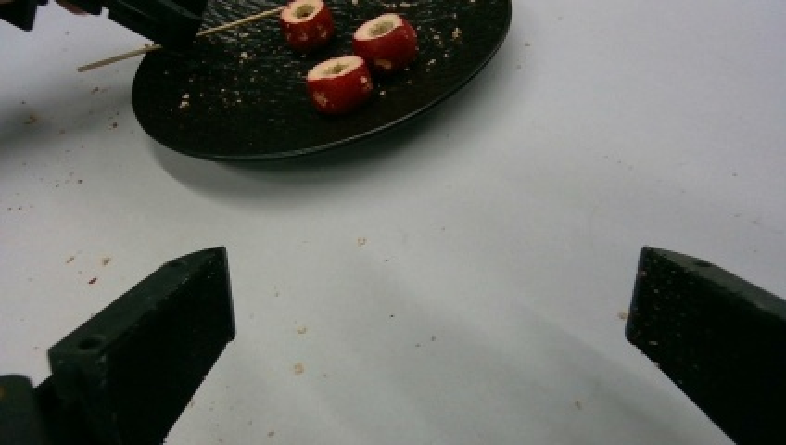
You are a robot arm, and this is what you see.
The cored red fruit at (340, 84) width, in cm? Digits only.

2.7

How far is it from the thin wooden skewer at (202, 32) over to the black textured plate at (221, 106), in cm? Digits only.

8.2

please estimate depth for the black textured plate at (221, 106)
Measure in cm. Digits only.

20.9

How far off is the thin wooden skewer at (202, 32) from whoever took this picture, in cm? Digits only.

25.5

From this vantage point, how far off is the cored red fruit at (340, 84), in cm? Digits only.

17.3

